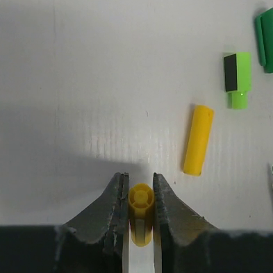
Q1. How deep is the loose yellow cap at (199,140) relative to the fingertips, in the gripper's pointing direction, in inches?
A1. Approximately 0.9 inches.

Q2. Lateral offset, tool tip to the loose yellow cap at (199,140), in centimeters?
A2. About 3.2 centimeters right, I think.

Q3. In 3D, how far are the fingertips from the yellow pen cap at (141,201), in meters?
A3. Looks like 0.037 meters.

